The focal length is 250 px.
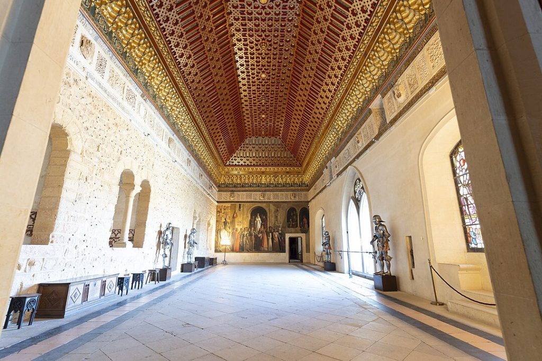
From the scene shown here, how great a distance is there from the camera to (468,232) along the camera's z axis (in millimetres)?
4715

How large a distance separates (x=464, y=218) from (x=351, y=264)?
636 cm

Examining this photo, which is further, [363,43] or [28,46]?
[363,43]

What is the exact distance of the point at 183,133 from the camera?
10.3 meters

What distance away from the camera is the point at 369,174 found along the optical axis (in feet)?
25.3

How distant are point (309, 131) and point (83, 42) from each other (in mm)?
9860

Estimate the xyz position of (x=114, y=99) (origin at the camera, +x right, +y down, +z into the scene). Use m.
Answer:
(-3.46, -1.80, 5.60)

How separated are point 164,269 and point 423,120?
8027 mm

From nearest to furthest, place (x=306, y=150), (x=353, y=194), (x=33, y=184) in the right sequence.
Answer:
(x=33, y=184) → (x=353, y=194) → (x=306, y=150)

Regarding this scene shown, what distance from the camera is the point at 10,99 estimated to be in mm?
1319

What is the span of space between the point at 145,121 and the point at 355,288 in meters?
7.30

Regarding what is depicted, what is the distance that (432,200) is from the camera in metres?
4.98

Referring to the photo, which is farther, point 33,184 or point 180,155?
point 180,155

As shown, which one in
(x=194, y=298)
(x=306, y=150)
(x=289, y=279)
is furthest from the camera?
(x=306, y=150)

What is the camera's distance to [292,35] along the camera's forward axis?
8242 mm

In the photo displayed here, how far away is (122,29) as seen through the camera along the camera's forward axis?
5.53 meters

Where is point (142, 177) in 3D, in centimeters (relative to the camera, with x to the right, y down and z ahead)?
(-356, -9, 699)

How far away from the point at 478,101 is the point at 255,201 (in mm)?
16755

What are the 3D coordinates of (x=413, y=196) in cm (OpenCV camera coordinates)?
(302, 35, 539)

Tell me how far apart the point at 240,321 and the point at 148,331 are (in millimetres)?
1162

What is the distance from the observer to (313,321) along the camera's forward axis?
11.7ft

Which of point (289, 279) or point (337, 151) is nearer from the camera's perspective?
point (289, 279)

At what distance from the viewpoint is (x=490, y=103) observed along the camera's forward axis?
4.71ft
